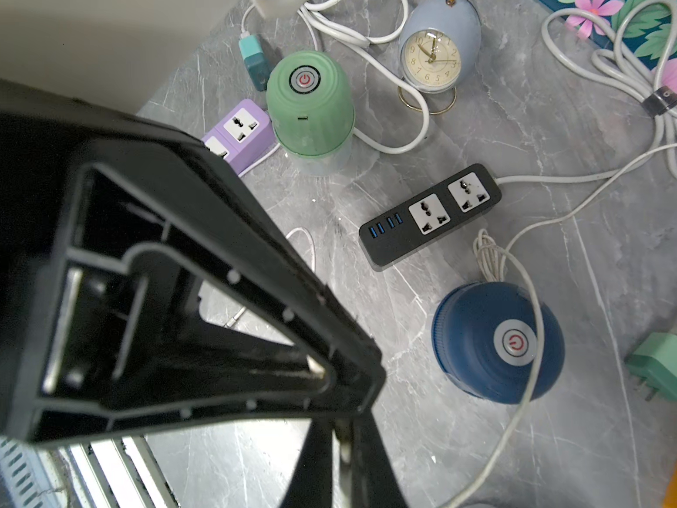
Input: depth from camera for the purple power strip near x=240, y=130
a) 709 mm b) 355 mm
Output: b
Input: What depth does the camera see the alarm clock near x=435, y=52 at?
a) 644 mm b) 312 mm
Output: b
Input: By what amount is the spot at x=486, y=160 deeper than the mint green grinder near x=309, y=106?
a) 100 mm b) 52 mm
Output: a
